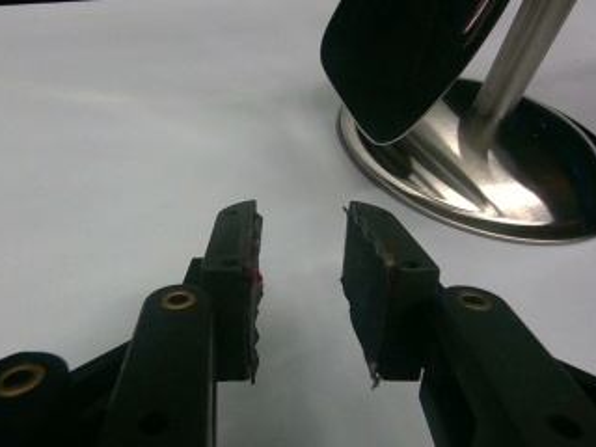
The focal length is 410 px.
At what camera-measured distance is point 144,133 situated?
201 mm

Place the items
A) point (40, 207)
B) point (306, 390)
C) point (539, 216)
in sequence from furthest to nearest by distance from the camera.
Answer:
point (539, 216) > point (40, 207) > point (306, 390)

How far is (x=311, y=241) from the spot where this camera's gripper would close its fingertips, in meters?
0.051

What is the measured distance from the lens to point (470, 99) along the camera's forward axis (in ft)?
0.796

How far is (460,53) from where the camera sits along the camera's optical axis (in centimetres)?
13.4

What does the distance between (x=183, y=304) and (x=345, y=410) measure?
71 mm

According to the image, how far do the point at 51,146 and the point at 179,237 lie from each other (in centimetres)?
9.0

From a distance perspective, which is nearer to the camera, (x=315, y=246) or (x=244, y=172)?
(x=315, y=246)

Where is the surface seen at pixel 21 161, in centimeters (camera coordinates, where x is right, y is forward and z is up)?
(-12.8, 17.6, 2.9)

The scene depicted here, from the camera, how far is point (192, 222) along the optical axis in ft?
0.534

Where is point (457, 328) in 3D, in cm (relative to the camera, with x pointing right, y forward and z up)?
(2.4, 6.4, -1.6)

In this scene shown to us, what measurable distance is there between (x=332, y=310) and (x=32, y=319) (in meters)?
0.100

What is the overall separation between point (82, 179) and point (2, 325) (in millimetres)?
73

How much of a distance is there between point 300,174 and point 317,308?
73mm

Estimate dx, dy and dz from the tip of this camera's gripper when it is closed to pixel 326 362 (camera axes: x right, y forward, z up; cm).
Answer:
(0.8, 1.6, -4.1)

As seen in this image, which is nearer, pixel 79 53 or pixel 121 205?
pixel 121 205

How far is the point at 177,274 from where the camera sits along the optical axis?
144 mm

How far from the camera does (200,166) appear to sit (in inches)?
7.38

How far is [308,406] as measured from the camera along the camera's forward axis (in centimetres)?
11.8

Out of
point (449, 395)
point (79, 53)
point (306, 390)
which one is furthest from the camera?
point (79, 53)

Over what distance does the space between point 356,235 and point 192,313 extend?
0.043 metres

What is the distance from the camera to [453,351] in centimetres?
6.4

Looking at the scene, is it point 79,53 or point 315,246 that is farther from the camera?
point 79,53

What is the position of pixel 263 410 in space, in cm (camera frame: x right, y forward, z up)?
(-1.0, 11.5, -5.4)

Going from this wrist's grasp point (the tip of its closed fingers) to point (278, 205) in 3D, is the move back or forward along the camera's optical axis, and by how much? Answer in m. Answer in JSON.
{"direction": "forward", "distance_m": 0.063}

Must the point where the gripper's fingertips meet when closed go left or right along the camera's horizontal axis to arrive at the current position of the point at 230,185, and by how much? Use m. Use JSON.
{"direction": "left", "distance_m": 0.031}

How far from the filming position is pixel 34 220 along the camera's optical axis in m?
0.153
